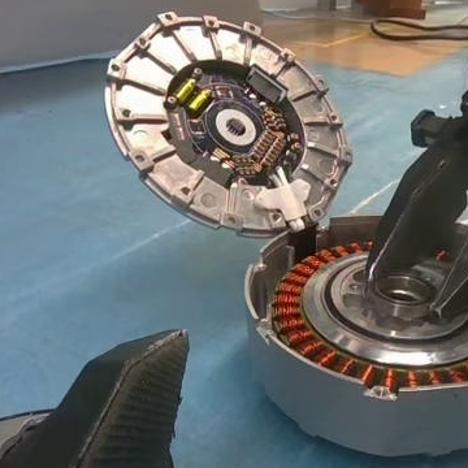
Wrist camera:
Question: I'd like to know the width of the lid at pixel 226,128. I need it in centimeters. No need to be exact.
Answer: 9

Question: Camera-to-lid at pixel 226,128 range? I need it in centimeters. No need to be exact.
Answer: 19

